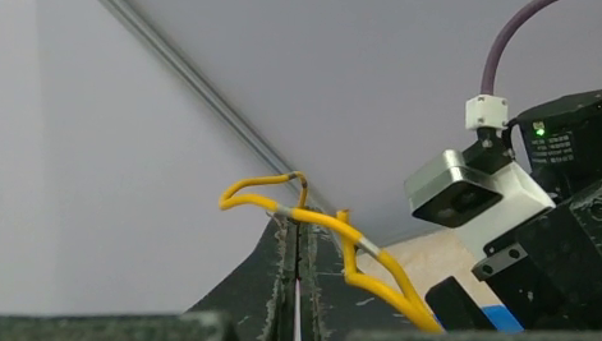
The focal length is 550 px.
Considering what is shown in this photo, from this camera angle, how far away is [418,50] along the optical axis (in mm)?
906

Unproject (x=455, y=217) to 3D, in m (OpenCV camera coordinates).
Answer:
(0.090, 0.027, 0.324)

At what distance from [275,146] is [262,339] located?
3.602ft

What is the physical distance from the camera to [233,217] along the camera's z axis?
106.7 cm

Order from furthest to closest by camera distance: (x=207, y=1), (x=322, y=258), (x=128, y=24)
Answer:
(x=128, y=24) > (x=207, y=1) > (x=322, y=258)

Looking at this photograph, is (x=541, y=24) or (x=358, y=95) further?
(x=358, y=95)

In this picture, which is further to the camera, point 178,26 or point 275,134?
point 275,134

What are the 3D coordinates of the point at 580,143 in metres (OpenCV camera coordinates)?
(0.172, -0.017, 0.339)

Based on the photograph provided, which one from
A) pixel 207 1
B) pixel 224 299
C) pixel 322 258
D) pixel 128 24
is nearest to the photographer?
pixel 224 299

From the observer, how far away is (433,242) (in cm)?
107.1

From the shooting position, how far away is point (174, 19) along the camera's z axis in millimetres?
1021

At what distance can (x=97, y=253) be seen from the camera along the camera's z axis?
0.851m

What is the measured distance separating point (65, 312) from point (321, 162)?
57.1cm

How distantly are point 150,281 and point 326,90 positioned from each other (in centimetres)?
45.7

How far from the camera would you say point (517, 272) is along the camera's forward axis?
0.321 metres

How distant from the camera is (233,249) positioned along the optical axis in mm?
1041

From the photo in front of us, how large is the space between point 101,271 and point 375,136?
542 mm

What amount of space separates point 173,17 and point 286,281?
3.272ft

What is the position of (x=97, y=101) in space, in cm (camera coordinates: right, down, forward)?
(-34.8, -11.8, 93.9)

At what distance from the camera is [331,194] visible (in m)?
1.214

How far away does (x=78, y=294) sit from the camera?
2.656 ft

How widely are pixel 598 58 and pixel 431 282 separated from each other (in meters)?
0.461

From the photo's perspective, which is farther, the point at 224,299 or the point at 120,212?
the point at 120,212
